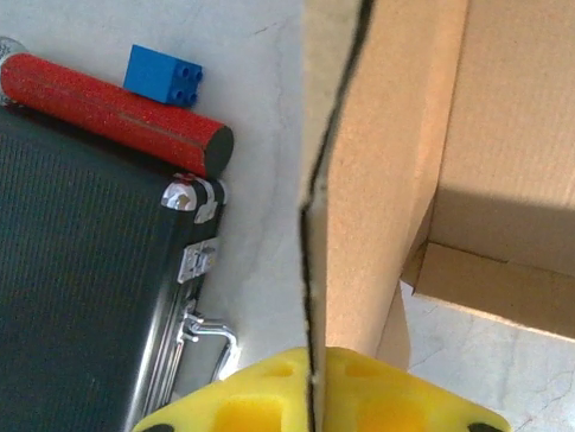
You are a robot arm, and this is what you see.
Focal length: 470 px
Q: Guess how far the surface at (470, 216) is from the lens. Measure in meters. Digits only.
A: 0.274
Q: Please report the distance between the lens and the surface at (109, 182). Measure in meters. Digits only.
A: 0.303
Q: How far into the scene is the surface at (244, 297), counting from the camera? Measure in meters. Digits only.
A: 0.352
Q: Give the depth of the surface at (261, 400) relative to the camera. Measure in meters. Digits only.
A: 0.072
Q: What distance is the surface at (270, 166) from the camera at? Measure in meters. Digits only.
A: 0.331
